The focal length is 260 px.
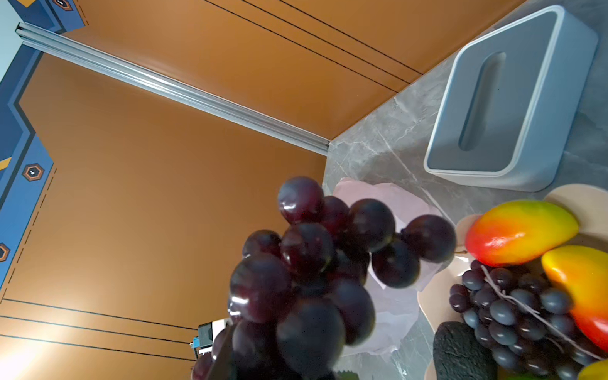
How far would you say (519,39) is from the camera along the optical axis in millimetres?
334

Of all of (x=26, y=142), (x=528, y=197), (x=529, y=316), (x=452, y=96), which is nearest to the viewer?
(x=529, y=316)

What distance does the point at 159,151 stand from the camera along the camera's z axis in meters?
0.735

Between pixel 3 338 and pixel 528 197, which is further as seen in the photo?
pixel 3 338

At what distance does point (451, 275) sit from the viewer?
1.088 ft

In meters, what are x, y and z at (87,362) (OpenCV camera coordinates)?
(-0.547, 0.408, 0.596)

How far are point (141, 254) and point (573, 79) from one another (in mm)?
869

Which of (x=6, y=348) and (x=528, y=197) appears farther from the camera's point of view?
(x=6, y=348)

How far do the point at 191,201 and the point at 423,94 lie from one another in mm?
645

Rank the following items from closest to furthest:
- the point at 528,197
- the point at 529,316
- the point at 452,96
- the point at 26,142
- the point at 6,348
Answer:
the point at 529,316 < the point at 528,197 < the point at 452,96 < the point at 6,348 < the point at 26,142

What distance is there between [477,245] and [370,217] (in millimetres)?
232

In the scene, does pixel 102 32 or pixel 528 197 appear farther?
pixel 102 32

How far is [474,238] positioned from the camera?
0.919 feet

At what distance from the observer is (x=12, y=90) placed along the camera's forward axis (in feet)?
2.002

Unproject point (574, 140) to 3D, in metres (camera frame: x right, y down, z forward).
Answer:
(0.285, -0.049, 0.310)

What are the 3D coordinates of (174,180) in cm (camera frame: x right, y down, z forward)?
(-38.9, -2.6, 74.0)

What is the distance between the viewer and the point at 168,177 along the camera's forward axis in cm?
73.4

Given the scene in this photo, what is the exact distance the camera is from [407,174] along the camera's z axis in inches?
20.60

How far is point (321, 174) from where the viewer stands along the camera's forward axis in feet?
3.087

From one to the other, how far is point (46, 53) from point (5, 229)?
46.1 cm

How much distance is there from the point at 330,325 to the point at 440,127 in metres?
0.400

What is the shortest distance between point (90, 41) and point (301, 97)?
60.1 centimetres

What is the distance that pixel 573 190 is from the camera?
0.242m
